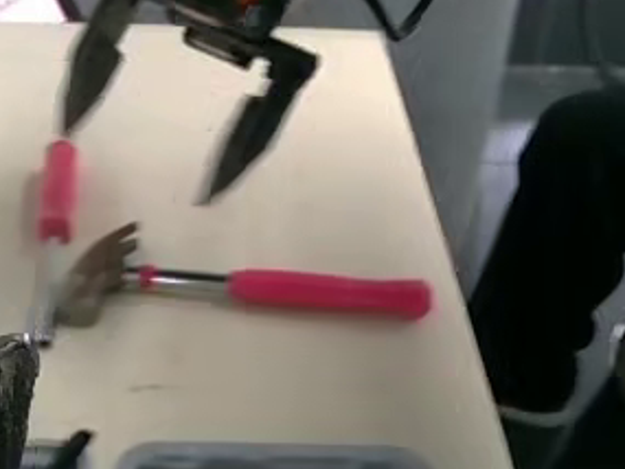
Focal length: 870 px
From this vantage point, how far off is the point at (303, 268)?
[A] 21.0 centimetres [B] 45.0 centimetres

B

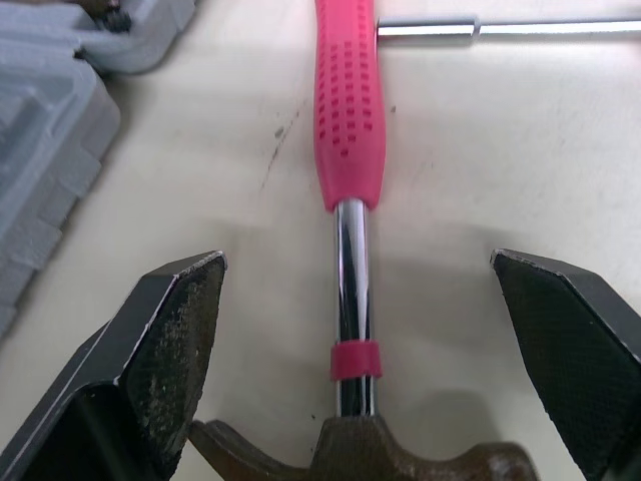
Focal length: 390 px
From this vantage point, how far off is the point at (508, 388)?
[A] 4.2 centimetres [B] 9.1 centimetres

B

